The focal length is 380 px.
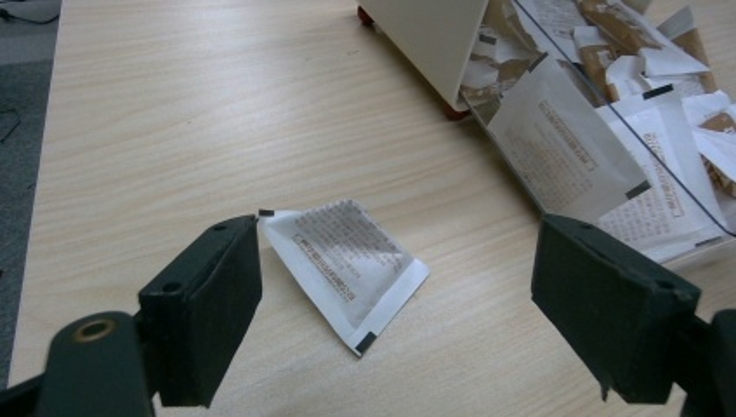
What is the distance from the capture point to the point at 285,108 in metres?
0.228

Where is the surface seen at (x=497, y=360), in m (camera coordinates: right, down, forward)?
(0.051, 0.059, 0.147)

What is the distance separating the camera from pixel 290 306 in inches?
6.06

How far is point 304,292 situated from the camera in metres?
0.158

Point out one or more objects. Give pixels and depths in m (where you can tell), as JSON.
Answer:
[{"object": "small white printed sachet", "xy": [351, 261], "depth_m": 0.156}, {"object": "clear tray", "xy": [669, 186]}]

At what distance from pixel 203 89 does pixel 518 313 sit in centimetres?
21.7

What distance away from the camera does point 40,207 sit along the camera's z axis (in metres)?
0.172

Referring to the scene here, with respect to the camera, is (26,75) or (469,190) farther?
(26,75)

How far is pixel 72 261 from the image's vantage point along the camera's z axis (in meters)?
0.158

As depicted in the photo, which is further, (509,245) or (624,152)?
(509,245)

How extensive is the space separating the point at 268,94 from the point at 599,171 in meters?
0.186

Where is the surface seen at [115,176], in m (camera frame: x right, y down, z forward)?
(-0.126, -0.016, 0.187)

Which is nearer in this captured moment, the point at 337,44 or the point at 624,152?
the point at 624,152

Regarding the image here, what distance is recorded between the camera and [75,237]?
165 millimetres

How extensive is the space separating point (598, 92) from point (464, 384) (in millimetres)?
146

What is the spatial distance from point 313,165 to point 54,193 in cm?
12.3

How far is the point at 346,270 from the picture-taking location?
0.509 feet

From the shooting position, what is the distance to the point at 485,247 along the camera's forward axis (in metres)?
0.178
